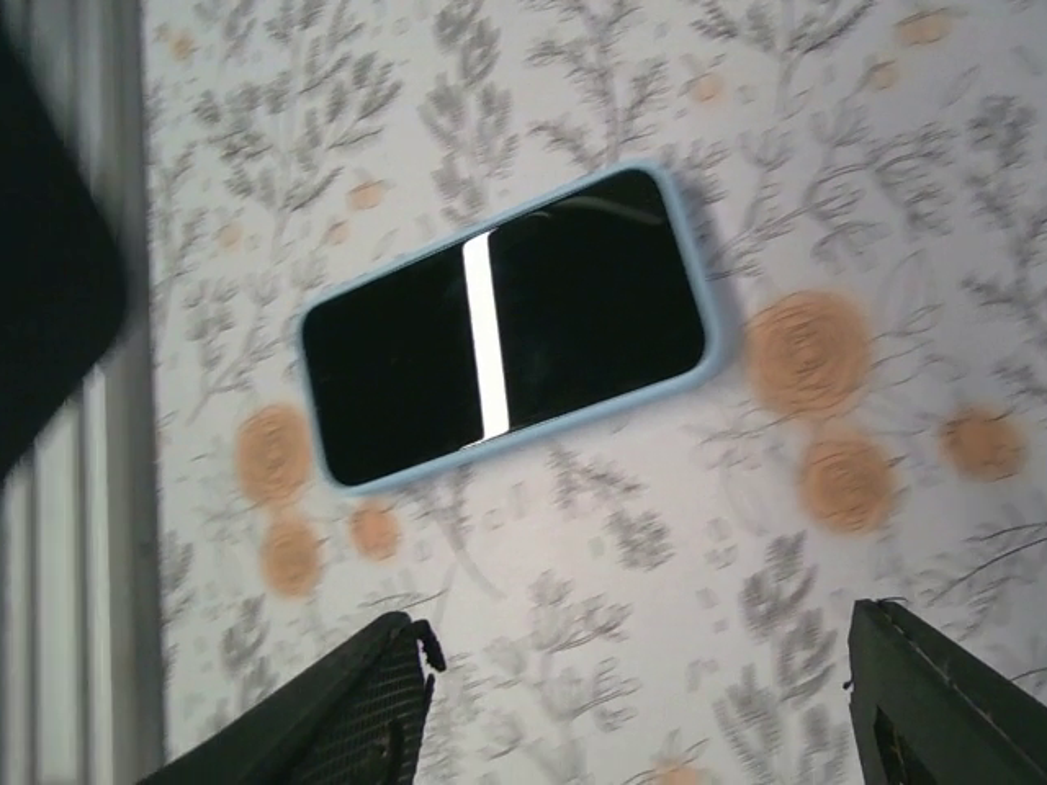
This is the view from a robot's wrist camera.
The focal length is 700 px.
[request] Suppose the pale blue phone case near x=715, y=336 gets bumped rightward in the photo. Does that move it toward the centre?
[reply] no
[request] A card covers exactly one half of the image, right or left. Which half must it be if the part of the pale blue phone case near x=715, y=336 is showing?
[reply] left
